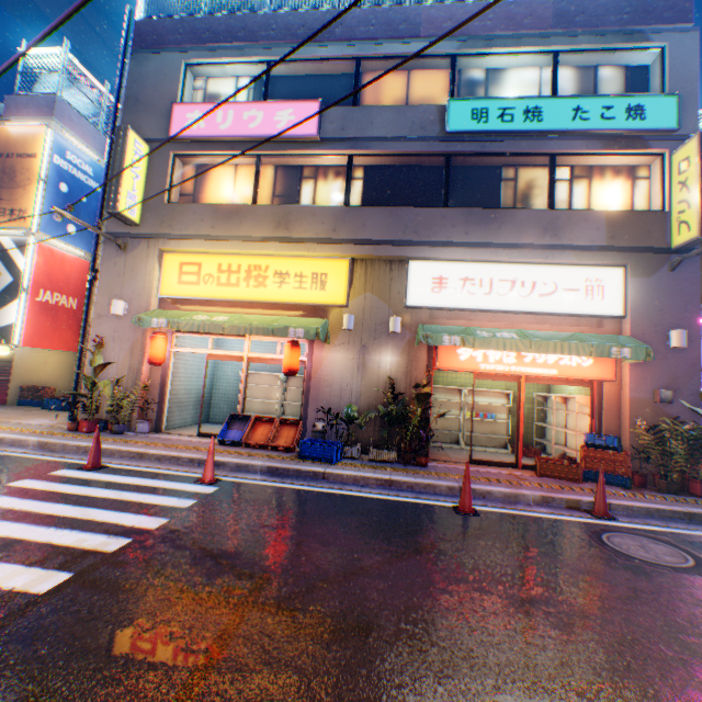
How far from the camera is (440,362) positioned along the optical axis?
30.7 feet

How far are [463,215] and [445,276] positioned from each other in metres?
1.71

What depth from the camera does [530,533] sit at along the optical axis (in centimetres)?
539

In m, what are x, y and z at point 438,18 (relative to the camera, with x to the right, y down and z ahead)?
(2.49, -9.51, 10.02)

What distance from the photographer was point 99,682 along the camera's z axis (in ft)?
7.61

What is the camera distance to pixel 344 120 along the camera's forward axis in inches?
397

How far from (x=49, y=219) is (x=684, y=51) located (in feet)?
72.1

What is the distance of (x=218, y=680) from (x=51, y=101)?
21023 millimetres

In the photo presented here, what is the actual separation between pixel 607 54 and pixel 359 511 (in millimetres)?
13284

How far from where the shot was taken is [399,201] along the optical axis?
10.4 metres

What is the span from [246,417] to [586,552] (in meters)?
7.93

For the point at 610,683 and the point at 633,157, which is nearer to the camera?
the point at 610,683

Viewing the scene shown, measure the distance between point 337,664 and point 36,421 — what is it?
12.1 metres

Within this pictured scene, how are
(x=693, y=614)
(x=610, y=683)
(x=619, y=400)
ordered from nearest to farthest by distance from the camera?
(x=610, y=683) → (x=693, y=614) → (x=619, y=400)

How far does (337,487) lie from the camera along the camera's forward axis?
6.92 metres

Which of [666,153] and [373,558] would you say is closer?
[373,558]

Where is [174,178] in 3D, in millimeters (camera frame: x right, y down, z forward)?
(-5451, -5349, 10867)

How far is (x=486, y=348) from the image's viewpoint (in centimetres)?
833

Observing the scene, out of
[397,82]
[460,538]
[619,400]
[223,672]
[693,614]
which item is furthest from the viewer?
[397,82]

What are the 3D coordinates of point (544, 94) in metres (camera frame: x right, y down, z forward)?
(5.58, -7.38, 10.12)

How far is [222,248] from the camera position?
399 inches

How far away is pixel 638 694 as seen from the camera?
2.55 meters

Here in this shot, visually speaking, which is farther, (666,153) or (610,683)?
(666,153)
